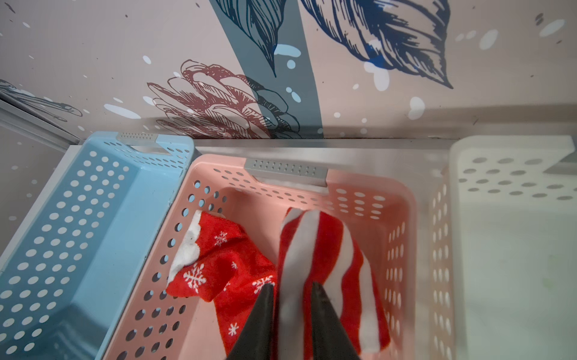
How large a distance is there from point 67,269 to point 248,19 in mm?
390

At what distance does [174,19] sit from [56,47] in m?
0.207

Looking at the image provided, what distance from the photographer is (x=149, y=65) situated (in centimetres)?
27.1

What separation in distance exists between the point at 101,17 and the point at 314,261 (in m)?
0.328

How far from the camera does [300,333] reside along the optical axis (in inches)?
3.10

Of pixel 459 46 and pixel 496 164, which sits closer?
pixel 496 164

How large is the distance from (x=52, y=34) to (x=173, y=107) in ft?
0.485

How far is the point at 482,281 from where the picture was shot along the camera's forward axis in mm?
171

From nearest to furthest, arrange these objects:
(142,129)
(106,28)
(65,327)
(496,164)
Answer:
(496,164)
(106,28)
(65,327)
(142,129)

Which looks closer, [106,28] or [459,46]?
[459,46]

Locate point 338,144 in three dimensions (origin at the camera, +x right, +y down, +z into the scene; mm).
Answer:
(68, -44, 283)

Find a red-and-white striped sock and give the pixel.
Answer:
(315, 243)

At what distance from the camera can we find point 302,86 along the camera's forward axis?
25.1 cm

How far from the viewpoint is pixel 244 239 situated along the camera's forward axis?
0.213 metres

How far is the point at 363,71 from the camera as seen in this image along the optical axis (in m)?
0.219

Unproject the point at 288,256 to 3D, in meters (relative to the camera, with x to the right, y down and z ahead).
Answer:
(0.000, 0.034, 0.095)

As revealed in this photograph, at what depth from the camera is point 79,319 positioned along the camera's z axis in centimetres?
27.6

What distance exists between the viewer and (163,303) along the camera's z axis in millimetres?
198
